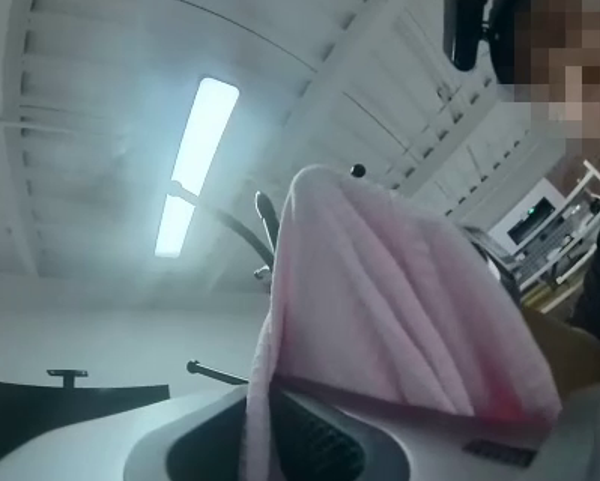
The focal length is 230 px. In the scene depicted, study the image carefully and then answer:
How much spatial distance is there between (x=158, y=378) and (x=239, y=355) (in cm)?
79.5

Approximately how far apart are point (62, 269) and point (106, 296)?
20.96 inches

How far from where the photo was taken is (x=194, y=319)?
1945mm

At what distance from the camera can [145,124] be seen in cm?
110.1

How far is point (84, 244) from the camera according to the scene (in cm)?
140.9

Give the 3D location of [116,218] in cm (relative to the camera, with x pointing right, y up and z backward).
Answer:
(-140.3, 20.9, -141.7)

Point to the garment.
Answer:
(378, 296)

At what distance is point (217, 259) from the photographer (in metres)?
2.068

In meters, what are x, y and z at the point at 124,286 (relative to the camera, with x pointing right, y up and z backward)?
(-1.648, -0.404, -1.711)

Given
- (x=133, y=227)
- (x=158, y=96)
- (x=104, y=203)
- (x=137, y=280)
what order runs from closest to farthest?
(x=158, y=96) < (x=104, y=203) < (x=133, y=227) < (x=137, y=280)

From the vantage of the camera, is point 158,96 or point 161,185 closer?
point 158,96

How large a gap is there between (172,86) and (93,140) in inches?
23.02

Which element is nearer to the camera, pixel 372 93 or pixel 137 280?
pixel 372 93

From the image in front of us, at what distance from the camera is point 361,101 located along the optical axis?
1.567 m

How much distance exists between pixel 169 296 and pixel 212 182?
4.042ft

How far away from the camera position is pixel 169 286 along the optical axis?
2.024m

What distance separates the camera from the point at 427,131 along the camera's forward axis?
199.7 cm

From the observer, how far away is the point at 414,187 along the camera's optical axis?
2310mm
